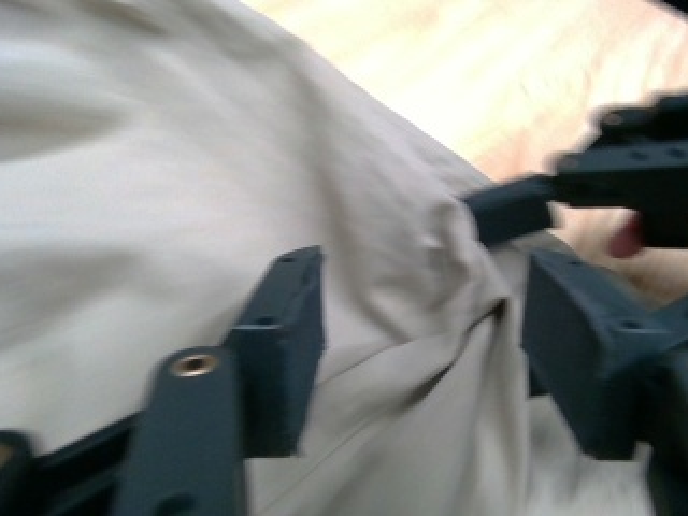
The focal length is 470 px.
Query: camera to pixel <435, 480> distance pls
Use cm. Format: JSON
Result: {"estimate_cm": 14.0}
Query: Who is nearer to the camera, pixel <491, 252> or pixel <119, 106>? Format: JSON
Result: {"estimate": "pixel <491, 252>"}
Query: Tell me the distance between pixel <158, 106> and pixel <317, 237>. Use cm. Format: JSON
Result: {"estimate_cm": 9.8}
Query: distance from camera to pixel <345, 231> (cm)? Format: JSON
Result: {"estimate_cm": 19.4}
